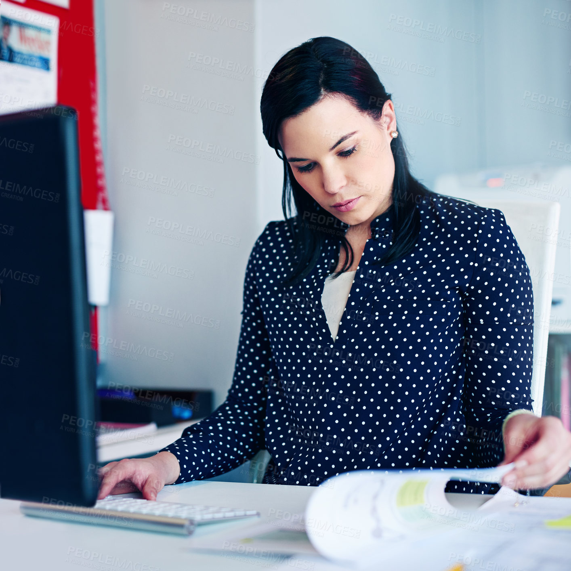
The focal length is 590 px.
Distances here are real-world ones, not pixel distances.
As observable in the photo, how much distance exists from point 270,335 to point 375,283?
0.24 metres

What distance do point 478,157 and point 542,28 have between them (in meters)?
0.62

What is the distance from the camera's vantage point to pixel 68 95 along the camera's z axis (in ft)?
6.19

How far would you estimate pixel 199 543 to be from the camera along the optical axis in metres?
0.57

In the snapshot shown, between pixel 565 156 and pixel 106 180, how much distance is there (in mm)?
1950

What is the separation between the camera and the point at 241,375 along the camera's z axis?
3.99ft

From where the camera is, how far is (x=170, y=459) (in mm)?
908

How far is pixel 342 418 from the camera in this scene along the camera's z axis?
104cm

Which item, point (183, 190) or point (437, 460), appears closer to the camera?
point (437, 460)

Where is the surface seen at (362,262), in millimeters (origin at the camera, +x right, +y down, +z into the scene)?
(144, -43, 1098)

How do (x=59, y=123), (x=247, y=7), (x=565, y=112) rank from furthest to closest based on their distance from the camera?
(x=565, y=112) > (x=247, y=7) > (x=59, y=123)

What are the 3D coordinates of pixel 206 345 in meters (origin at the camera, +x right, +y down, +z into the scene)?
(-0.22, 0.17, 1.65)

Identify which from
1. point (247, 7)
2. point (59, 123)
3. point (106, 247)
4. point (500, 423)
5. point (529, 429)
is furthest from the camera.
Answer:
point (106, 247)

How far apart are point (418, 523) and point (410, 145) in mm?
2206

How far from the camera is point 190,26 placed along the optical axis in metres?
1.67

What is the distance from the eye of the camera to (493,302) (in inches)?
38.9

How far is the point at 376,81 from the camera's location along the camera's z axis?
113 centimetres

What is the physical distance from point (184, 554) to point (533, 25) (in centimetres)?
284

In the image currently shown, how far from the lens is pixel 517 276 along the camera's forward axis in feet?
3.25

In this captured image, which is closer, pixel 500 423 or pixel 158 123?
pixel 500 423

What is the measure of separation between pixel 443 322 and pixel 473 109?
206 centimetres

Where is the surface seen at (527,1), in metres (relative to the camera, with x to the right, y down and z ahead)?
(1.11, -1.31, 2.70)

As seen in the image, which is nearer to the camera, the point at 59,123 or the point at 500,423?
the point at 59,123
